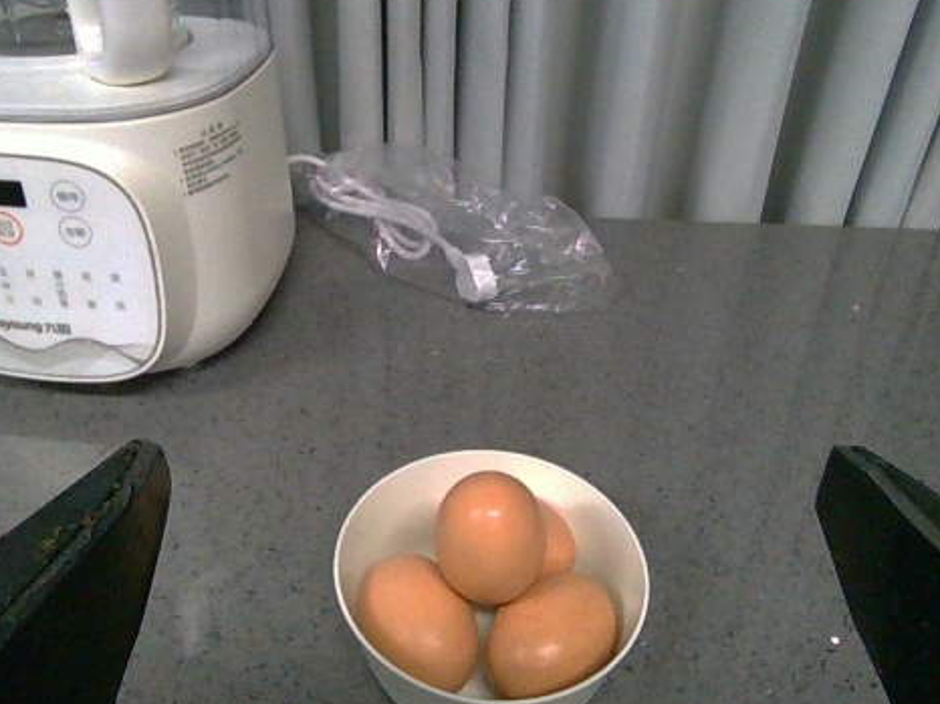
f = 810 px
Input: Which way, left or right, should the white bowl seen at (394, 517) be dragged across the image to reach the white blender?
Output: left
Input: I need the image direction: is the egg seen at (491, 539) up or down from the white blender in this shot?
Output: down
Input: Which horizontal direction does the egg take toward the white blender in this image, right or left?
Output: left
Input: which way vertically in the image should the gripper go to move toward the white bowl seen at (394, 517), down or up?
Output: down
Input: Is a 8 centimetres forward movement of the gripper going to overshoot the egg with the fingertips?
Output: No.
